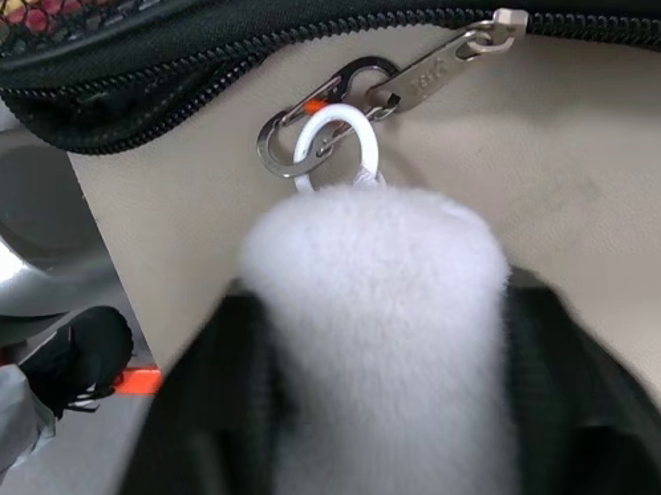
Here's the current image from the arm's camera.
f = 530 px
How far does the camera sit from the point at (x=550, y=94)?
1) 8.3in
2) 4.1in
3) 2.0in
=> 2) 4.1in
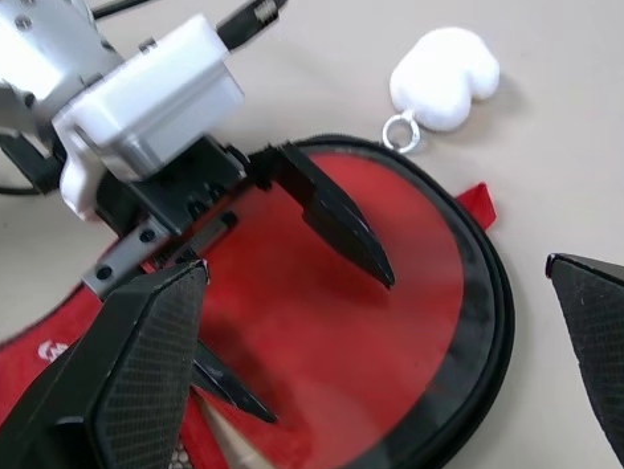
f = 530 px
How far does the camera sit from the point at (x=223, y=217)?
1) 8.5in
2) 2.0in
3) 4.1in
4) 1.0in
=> 1) 8.5in
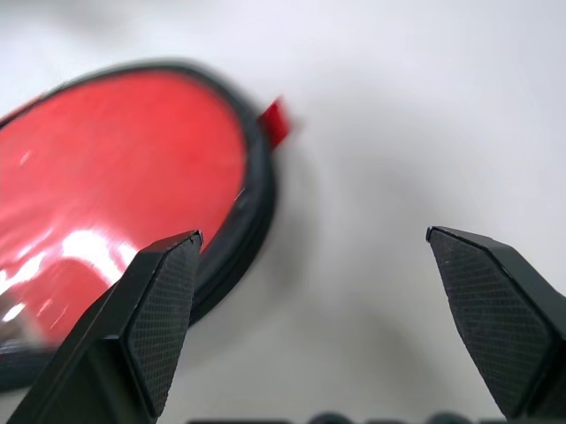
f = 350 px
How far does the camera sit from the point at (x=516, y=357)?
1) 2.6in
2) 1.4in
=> 1) 2.6in
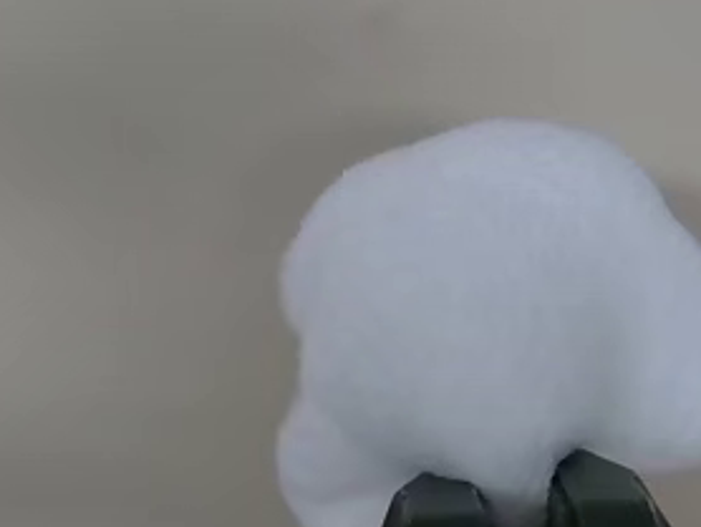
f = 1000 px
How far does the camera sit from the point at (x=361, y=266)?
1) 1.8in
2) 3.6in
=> 2) 3.6in
